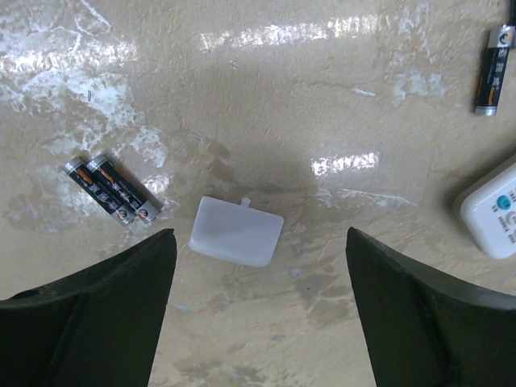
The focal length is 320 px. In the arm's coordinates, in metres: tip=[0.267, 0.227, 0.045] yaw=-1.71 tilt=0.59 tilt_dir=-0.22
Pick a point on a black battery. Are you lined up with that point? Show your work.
Black battery: pixel (501, 35)
Where the gripper would land: (258, 214)
Error right in the picture ≈ 0.119 m
Error up in the picture ≈ 0.092 m
Picture right, in the arm's axes = (cos(yaw), sin(yaw)) = (cos(-1.71), sin(-1.71)) = (-0.139, -0.990)
Picture up, in the arm's axes = (-sin(yaw), cos(yaw)) = (0.990, -0.139)
Move = error right × picture right + error up × picture up = 0.119 × (-0.139, -0.990) + 0.092 × (0.990, -0.139) = (0.075, -0.131) m
Target = tip + move = (0.267, 0.227) + (0.075, -0.131) = (0.342, 0.096) m
Distance to move = √(0.075² + (-0.131)²) = 0.151 m
Lined up (within 0.02 m)? 0.151 ≥ 0.02, so no
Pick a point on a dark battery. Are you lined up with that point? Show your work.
Dark battery: pixel (76, 169)
Where the gripper would land: (258, 214)
Error right in the picture ≈ -0.091 m
Error up in the picture ≈ 0.029 m
Picture right, in the arm's axes = (cos(yaw), sin(yaw)) = (cos(-1.71), sin(-1.71)) = (-0.139, -0.990)
Picture up, in the arm's axes = (-sin(yaw), cos(yaw)) = (0.990, -0.139)
Move = error right × picture right + error up × picture up = -0.091 × (-0.139, -0.990) + 0.029 × (0.990, -0.139) = (0.041, 0.086) m
Target = tip + move = (0.267, 0.227) + (0.041, 0.086) = (0.308, 0.313) m
Distance to move = √(0.041² + 0.086²) = 0.095 m
Lined up (within 0.02 m)? 0.095 ≥ 0.02, so no
